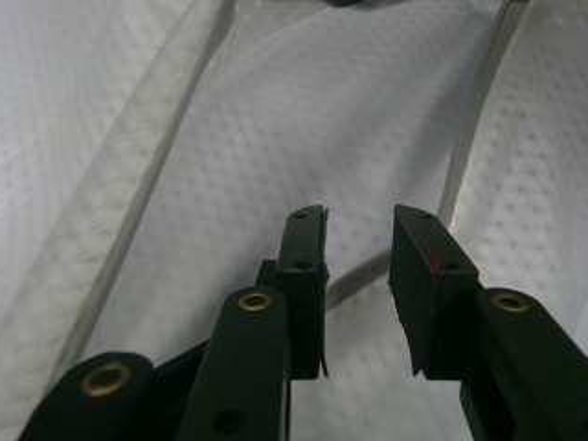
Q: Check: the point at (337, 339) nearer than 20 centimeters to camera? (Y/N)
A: Y
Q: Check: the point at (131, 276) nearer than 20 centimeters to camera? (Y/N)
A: Y
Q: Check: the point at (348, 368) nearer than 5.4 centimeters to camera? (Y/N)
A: N
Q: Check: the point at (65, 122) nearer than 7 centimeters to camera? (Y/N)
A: N
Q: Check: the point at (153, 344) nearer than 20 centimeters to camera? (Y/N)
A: Y
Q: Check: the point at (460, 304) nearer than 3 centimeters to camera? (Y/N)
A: N
